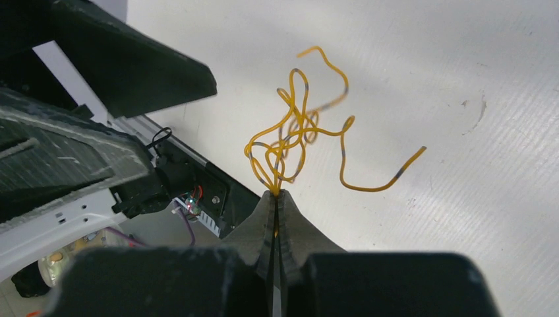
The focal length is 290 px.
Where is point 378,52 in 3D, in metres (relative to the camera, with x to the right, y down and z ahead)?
(0.108, -0.115, 0.305)

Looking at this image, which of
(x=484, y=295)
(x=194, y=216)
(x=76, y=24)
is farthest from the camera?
(x=194, y=216)

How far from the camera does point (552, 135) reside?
0.790 ft

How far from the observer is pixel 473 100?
0.875 feet

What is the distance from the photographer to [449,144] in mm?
286

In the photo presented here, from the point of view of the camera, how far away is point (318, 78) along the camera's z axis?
0.351 metres

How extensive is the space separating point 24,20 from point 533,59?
1.166ft

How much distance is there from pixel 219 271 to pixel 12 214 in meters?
0.108

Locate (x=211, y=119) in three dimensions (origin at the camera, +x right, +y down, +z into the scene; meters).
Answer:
(-0.113, -0.066, 0.479)

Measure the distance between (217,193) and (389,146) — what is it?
12.11 inches

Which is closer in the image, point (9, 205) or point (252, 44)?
point (9, 205)

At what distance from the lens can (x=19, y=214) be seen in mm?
97

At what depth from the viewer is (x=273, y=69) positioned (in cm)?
38.6

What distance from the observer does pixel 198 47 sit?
0.462m

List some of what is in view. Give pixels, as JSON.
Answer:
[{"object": "orange cable", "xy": [300, 129]}]

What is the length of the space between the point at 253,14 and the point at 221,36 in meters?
0.068

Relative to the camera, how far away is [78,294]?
0.095 ft

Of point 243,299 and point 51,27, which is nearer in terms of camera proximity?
point 243,299
